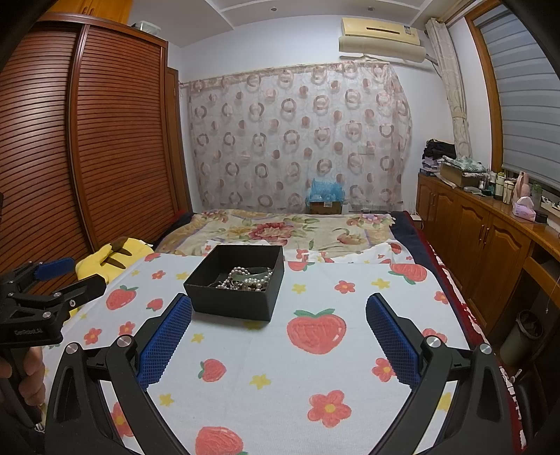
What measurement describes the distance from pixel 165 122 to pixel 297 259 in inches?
47.62

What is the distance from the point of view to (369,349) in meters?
0.225

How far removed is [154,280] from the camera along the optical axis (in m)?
0.403

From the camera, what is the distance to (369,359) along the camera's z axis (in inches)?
8.32

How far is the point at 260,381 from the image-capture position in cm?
20.3

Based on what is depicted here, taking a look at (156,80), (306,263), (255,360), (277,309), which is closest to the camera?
(255,360)

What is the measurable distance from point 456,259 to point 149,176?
2.160 m

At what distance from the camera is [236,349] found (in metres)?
0.247

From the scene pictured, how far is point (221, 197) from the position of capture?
232.8cm

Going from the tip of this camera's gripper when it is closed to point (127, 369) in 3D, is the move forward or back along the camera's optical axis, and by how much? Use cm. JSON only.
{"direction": "back", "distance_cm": 8.3}

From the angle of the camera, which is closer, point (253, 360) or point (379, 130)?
point (253, 360)

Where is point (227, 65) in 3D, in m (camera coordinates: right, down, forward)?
(-0.548, -1.815, 1.721)

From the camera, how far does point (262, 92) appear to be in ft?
5.908

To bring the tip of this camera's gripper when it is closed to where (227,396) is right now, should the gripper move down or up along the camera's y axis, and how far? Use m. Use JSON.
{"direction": "down", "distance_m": 0.139}

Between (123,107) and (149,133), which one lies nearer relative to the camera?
(123,107)

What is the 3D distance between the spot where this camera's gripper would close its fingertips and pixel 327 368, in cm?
15.2

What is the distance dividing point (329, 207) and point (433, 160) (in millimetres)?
1148

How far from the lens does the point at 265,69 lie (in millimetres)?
1683

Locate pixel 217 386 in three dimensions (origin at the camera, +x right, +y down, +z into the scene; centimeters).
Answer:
(-7.0, 17.2, 19.5)

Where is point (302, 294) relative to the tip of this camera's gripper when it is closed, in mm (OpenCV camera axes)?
(37, 57, 211)

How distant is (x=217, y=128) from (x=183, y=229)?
1337mm

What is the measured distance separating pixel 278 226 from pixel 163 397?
121.7cm

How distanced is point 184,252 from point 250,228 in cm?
47.8

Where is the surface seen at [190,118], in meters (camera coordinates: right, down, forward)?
(-0.979, -1.305, 1.998)

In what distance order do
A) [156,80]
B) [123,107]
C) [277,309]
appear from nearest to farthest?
[277,309], [123,107], [156,80]

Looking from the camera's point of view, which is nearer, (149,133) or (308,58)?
(149,133)

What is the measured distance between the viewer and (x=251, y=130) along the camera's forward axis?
197.9 cm
